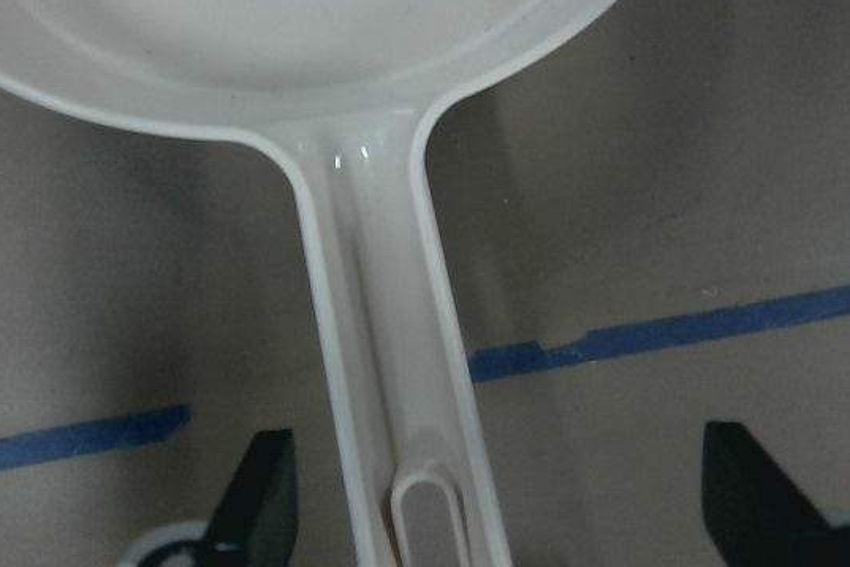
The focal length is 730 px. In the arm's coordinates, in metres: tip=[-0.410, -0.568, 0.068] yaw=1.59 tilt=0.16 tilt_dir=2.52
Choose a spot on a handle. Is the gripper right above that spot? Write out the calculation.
Handle: at (385, 328)
Spot straight below the gripper: (493, 448)
Offset right in the image ≈ -0.023 m
Offset up in the image ≈ 0.026 m
Image right, in the arm's axes = (cos(yaw), sin(yaw)) = (cos(1.59), sin(1.59)) = (-0.019, 1.000)
Image up, in the arm's axes = (-sin(yaw), cos(yaw)) = (-1.000, -0.019)
Move = offset right × image right + offset up × image up = -0.023 × (-0.019, 1.000) + 0.026 × (-1.000, -0.019) = (-0.026, -0.023) m
New position = tip + move = (-0.410, -0.568) + (-0.026, -0.023) = (-0.436, -0.591) m
Length of the move = √((-0.026)² + (-0.023)²) = 0.035 m
Lined up (within 0.02 m)? 0.035 ≥ 0.02, so no
